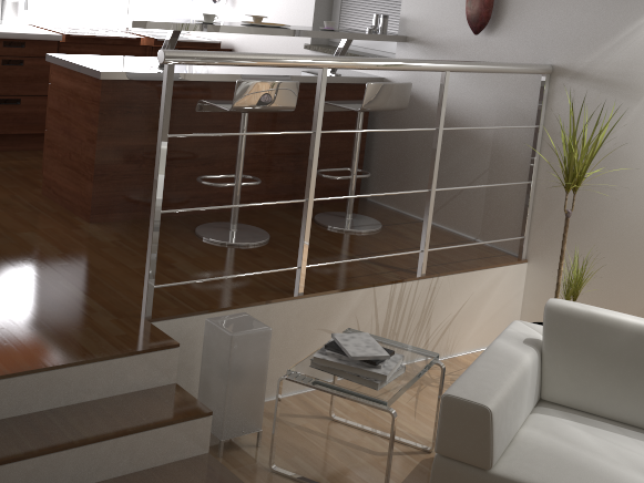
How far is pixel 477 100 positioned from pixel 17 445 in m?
3.25

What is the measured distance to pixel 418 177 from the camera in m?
5.85

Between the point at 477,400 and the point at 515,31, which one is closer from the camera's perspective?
the point at 477,400

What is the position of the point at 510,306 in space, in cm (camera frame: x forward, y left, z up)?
(530, -99, -33)

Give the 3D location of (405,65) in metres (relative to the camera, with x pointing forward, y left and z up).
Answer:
(4.34, -0.38, 0.79)

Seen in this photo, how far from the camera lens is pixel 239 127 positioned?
4941 millimetres

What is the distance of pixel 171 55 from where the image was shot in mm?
3566

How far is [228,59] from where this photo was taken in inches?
147

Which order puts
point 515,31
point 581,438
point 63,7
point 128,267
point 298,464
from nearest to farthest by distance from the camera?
point 581,438 < point 298,464 < point 128,267 < point 515,31 < point 63,7

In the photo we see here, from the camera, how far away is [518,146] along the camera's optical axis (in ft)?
17.2

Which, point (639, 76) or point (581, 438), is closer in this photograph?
point (581, 438)

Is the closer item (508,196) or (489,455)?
(489,455)

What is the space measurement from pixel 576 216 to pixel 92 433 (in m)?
2.78

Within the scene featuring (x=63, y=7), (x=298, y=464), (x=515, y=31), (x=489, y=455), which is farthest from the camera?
(x=63, y=7)

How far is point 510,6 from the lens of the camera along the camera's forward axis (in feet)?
17.0

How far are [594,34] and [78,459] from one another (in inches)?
124

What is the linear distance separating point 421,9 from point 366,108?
0.91 m

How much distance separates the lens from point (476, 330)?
5.16m

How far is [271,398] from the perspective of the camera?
14.3 ft

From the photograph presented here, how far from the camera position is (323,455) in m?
3.96

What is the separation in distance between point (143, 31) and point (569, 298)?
4248 mm

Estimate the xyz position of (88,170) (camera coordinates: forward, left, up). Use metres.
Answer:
(4.98, 1.20, 0.36)

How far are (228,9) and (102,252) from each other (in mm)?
3225
